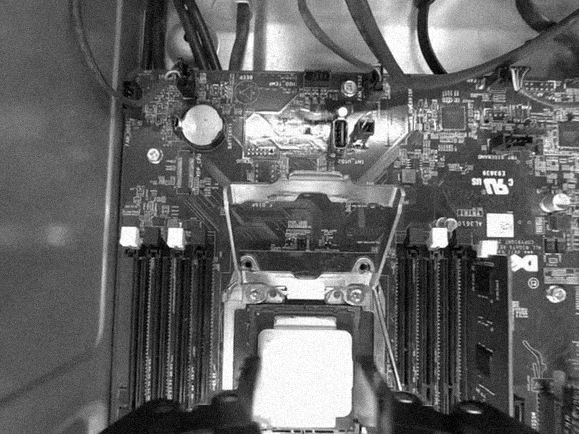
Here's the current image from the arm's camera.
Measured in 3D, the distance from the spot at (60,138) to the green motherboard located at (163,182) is 50 millimetres.
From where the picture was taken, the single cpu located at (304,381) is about 156 millimetres away.
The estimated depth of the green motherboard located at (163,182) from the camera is 174 millimetres.
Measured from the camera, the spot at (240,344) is 167 millimetres away.
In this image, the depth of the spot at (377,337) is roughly 167 millimetres.
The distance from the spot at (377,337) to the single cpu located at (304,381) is 40 millimetres.
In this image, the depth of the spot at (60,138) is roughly 132 millimetres.
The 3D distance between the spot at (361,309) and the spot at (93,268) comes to 122 millimetres.
